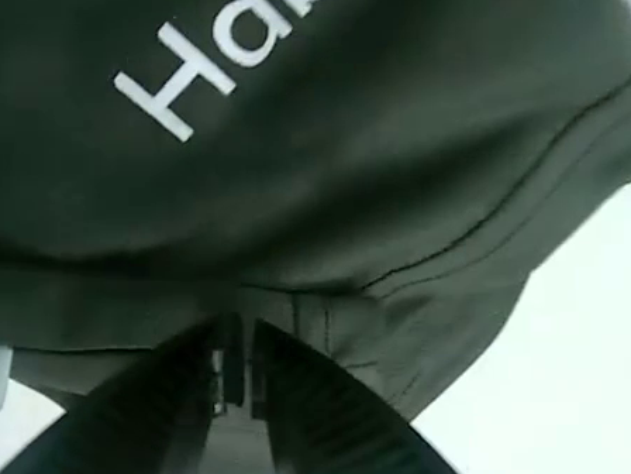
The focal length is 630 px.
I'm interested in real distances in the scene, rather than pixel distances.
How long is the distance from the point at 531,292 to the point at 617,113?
5.1cm

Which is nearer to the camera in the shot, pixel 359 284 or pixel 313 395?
pixel 313 395

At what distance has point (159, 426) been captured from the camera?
0.098 m

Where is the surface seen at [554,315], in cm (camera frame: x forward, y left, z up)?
(17.4, -6.4, -2.1)

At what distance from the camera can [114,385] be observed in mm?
107

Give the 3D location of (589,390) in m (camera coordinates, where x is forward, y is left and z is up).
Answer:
(0.187, -0.078, -0.044)

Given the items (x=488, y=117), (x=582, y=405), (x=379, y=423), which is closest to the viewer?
(x=379, y=423)

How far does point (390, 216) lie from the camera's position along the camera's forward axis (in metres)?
0.145

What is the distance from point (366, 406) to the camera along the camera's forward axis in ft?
0.346

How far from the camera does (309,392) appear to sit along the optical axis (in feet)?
0.361

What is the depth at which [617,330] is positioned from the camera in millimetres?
177

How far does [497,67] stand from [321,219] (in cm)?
4.9

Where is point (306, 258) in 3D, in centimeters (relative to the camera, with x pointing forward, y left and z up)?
(14.9, 0.2, -0.5)

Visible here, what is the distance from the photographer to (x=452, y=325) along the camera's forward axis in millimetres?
166

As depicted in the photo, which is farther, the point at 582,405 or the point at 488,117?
the point at 582,405

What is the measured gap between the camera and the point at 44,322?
144 mm

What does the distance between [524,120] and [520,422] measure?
9.7 centimetres

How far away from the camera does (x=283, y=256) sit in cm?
14.9

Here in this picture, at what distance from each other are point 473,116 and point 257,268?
0.195 ft

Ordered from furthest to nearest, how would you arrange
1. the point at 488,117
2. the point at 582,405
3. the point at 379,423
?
1. the point at 582,405
2. the point at 488,117
3. the point at 379,423

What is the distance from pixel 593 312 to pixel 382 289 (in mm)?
60

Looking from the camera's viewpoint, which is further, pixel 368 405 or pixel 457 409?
pixel 457 409
